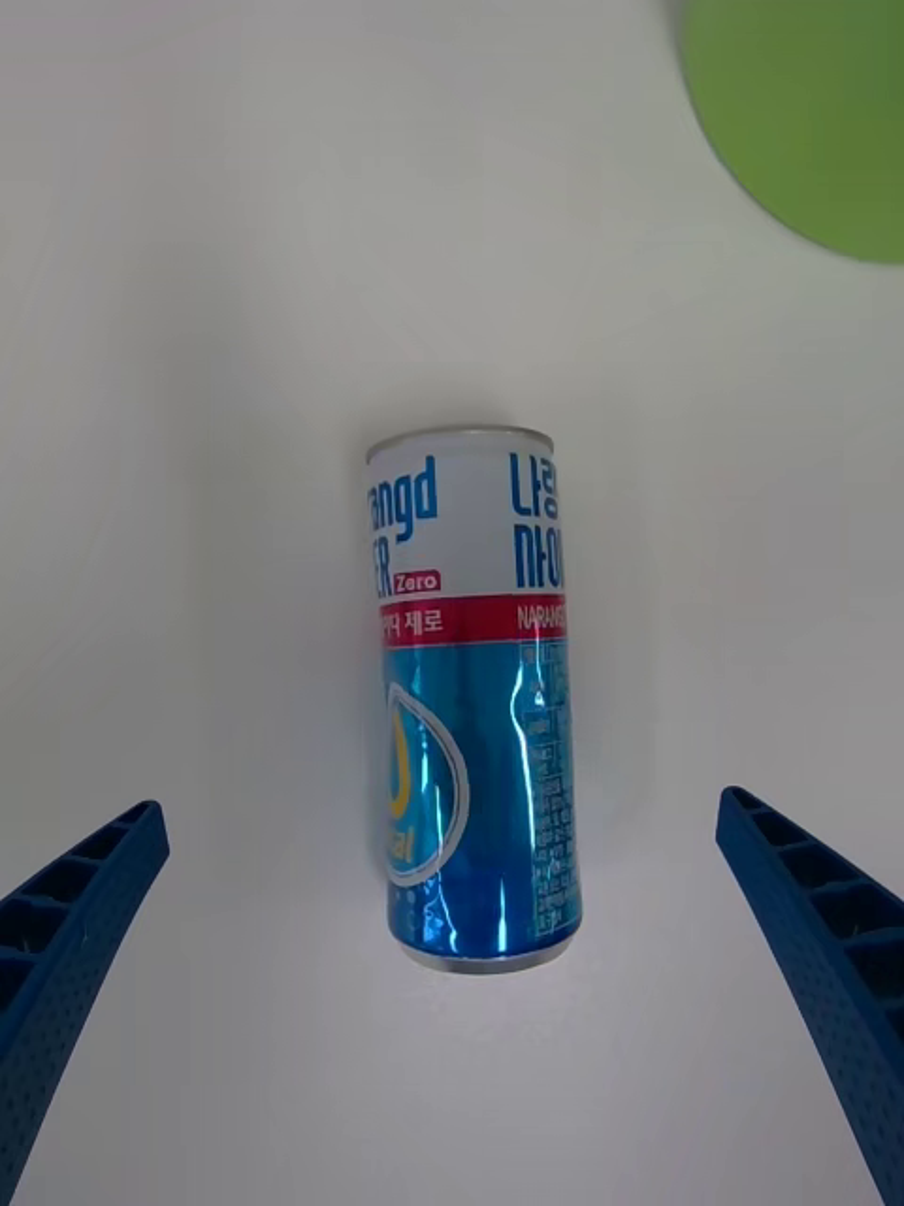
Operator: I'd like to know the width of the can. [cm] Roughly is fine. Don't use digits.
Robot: Five centimetres.
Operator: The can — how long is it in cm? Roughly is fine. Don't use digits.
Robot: Thirteen centimetres.
